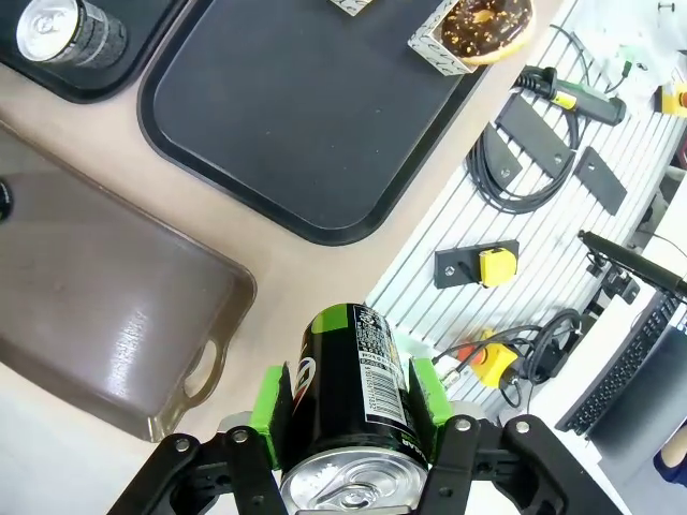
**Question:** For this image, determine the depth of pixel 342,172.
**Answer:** 36.4 centimeters

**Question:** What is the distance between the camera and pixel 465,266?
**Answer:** 59.3 centimeters

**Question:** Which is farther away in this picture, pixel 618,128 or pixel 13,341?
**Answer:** Pixel 618,128

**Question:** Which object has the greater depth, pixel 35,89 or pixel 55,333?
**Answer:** Pixel 55,333

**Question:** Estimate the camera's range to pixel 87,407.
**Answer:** 39.2 centimeters

